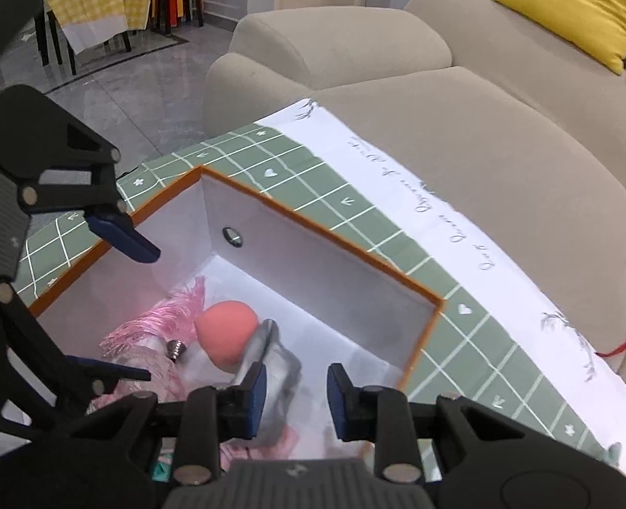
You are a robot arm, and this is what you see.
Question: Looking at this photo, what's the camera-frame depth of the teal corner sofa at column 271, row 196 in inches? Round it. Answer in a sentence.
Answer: I don't see any teal corner sofa in this image.

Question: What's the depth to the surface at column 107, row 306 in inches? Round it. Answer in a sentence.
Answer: The distance from the camera to the surface at column 107, row 306 is 10 inches.

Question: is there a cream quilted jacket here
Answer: no

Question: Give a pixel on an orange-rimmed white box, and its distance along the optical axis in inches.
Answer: column 328, row 281, 11 inches

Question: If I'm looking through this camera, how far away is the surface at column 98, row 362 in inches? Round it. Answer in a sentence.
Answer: Relative to the camera, the surface at column 98, row 362 sits at a depth of 5 inches.

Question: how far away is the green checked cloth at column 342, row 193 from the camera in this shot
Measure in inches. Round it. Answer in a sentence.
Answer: The green checked cloth at column 342, row 193 lies at roughly 18 inches from the camera.

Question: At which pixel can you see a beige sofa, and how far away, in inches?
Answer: column 517, row 132, 26 inches

